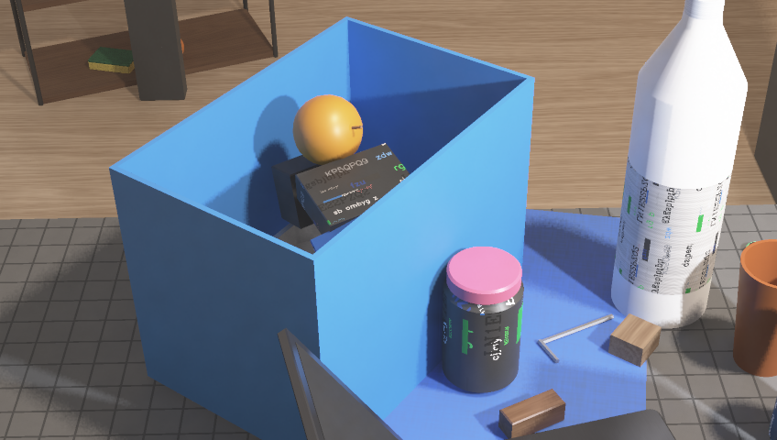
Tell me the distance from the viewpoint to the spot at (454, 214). It's about 98.0 centimeters away.
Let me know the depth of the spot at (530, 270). 115.6 centimeters, roughly.
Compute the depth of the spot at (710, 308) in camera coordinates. The spot at (710, 308) sits about 111.2 centimeters away.
